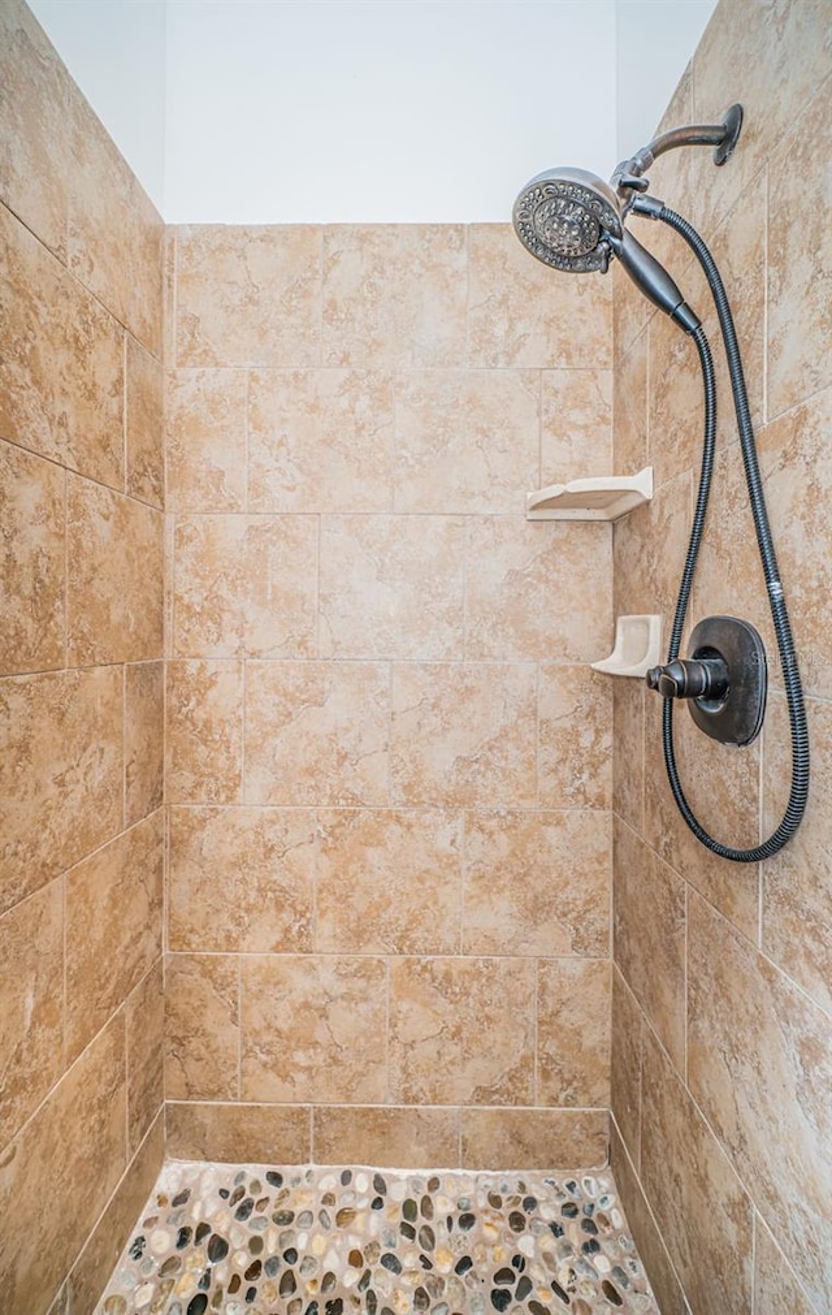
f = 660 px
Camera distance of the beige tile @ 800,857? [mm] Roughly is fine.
712 mm.
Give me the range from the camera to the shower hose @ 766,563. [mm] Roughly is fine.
726 mm.
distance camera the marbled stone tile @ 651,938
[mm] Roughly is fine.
1071 mm.
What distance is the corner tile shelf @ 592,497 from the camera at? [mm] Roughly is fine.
1123 mm.
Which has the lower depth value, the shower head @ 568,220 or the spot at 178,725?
The shower head @ 568,220.
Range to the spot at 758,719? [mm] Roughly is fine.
774 mm.
